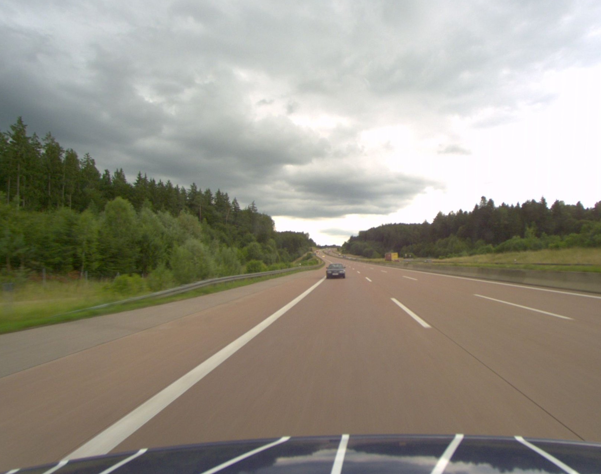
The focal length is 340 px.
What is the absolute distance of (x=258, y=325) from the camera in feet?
30.1

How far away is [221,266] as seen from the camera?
29998 mm

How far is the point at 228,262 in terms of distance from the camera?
124ft

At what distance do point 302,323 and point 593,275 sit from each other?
41.0ft

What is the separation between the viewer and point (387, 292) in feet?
54.8

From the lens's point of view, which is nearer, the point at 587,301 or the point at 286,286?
the point at 587,301

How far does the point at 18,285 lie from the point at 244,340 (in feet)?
104

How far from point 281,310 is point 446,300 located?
648 cm

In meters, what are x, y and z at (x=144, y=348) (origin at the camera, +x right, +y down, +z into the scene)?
(-3.10, 2.31, 7.23)

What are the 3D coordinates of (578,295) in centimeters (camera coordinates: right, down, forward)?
(1157, 237, 1235)

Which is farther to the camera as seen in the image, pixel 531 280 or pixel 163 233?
pixel 163 233

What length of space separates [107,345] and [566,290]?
17.1m

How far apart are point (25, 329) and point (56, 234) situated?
35.2m

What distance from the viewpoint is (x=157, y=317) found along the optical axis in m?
11.7

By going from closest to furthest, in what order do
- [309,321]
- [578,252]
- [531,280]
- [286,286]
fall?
1. [309,321]
2. [531,280]
3. [286,286]
4. [578,252]

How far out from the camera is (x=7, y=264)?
36.5m

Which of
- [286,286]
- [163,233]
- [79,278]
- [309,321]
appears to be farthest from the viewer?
[163,233]

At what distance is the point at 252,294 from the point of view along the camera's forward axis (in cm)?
1846

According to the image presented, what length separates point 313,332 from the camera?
7.89 meters

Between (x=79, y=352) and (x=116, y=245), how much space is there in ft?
144

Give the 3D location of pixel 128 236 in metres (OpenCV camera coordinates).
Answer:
(-22.75, 0.21, 49.85)

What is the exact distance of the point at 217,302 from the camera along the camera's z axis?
1530 cm

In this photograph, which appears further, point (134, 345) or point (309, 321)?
point (309, 321)
